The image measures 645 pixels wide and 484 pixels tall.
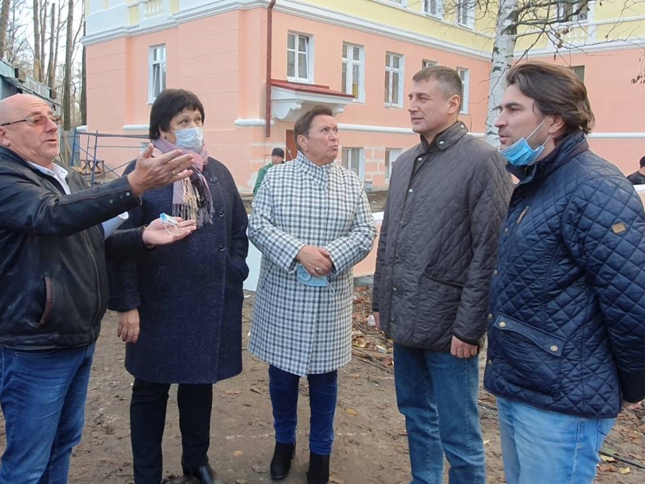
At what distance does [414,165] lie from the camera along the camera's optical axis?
283cm

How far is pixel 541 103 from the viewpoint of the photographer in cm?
204

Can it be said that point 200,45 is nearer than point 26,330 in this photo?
No

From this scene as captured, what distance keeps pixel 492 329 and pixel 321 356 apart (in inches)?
46.4

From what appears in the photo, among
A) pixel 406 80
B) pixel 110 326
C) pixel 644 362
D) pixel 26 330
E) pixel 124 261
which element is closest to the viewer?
pixel 644 362

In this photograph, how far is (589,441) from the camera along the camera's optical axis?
6.33 feet

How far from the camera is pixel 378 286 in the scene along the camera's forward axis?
2971mm

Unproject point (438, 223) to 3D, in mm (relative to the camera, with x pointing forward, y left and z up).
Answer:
(2622, -526, 82)

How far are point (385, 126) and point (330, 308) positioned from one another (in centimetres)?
1680

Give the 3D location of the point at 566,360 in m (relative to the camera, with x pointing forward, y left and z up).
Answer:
(1.90, -0.79, -0.39)

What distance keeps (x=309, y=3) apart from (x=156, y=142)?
14800mm

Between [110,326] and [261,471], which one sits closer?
[261,471]

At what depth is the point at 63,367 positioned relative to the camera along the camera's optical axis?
2.35 metres

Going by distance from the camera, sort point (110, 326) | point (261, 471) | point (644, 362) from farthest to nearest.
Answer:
point (110, 326), point (261, 471), point (644, 362)

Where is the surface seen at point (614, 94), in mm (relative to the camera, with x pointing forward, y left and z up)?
(21207, -10604, 5345)

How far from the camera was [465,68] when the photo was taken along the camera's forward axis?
2218cm

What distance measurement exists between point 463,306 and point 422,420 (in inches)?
28.0

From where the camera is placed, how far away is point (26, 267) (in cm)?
219

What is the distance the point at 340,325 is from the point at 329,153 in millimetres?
955

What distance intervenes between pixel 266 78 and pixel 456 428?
46.8 feet

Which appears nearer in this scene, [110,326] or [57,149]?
[57,149]

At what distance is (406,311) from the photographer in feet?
8.80

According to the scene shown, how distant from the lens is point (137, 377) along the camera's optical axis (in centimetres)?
288
